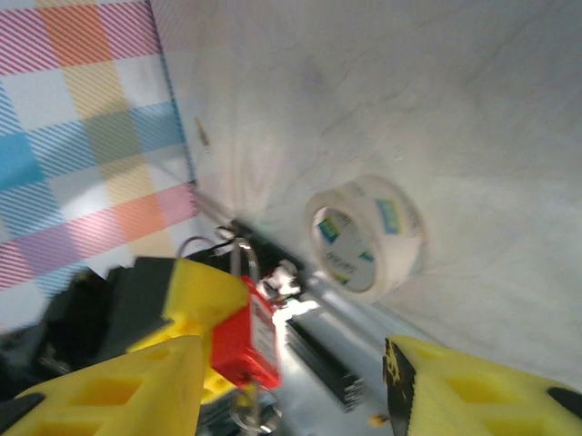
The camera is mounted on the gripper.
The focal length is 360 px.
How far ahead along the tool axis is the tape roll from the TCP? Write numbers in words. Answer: Seventeen centimetres
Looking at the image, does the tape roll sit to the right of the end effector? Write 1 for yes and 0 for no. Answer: 1
